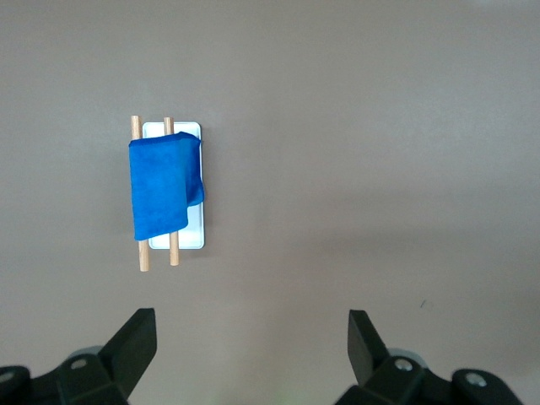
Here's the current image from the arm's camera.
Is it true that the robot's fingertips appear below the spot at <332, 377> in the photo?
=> no
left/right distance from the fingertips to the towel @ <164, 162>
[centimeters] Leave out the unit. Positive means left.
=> 15
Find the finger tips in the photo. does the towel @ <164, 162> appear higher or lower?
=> higher
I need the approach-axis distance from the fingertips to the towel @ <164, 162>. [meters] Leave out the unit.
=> 0.34
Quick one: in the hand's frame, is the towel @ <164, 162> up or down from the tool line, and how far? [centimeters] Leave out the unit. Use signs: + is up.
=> 10
